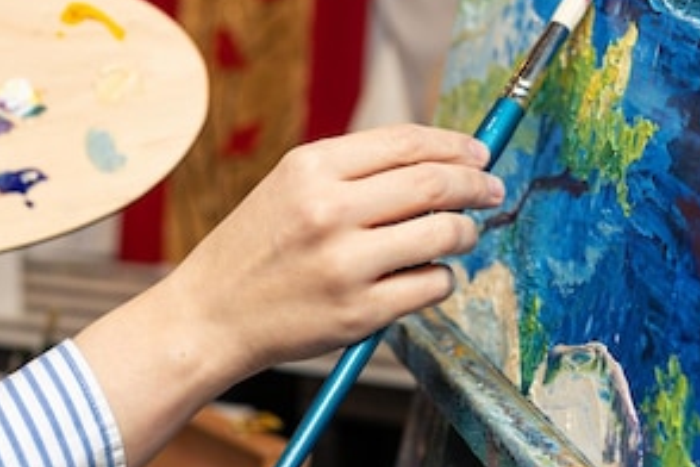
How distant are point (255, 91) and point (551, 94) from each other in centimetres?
187

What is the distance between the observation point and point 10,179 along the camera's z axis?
123 cm

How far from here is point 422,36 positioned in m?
2.98

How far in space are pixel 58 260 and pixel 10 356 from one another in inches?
19.1

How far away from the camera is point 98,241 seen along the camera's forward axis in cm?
325

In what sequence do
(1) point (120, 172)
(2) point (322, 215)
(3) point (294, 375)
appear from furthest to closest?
(3) point (294, 375) → (1) point (120, 172) → (2) point (322, 215)

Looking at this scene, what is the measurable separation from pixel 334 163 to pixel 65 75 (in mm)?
443

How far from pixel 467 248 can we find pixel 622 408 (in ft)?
0.45

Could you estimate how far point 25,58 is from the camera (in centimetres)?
132

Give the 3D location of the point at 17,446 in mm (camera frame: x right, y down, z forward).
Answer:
(-189, 121, 914)

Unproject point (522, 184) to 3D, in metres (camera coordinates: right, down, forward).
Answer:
(0.13, -0.04, 1.17)

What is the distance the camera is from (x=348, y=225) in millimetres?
909

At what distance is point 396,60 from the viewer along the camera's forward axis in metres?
2.88

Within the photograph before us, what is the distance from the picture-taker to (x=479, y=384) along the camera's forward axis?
1122 millimetres

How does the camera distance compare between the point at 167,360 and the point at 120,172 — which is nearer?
the point at 167,360

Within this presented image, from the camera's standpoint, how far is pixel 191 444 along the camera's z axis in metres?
2.05

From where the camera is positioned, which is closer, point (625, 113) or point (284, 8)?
point (625, 113)

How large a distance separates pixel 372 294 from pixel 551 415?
0.66 feet

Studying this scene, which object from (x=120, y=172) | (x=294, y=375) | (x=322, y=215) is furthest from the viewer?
(x=294, y=375)

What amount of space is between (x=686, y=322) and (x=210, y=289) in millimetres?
277

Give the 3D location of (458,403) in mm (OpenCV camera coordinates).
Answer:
(76, 120, 1123)

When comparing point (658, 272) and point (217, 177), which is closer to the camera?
point (658, 272)

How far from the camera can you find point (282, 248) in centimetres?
91
